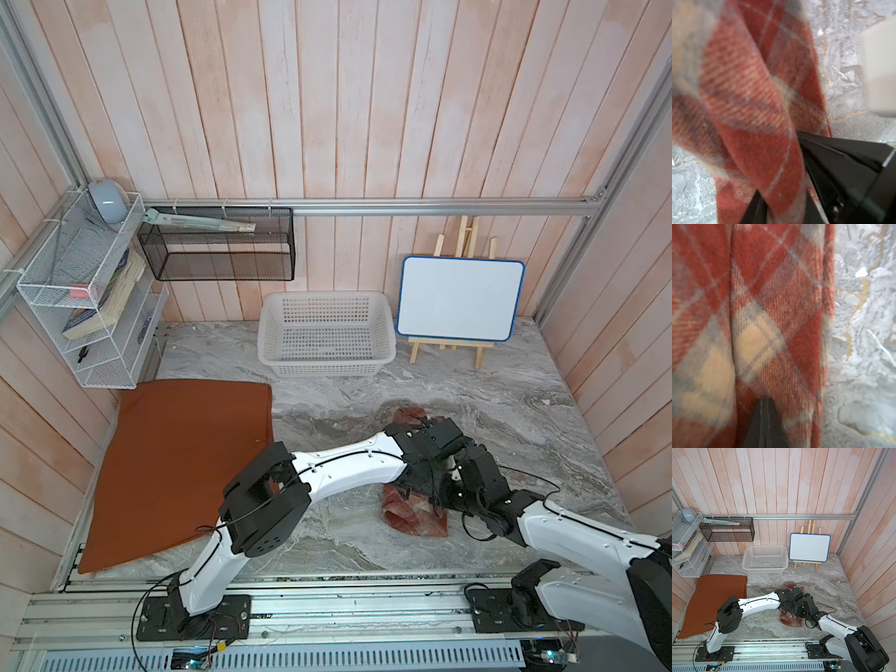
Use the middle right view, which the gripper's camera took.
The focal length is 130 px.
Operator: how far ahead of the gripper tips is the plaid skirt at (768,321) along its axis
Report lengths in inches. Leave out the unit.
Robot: 0.7
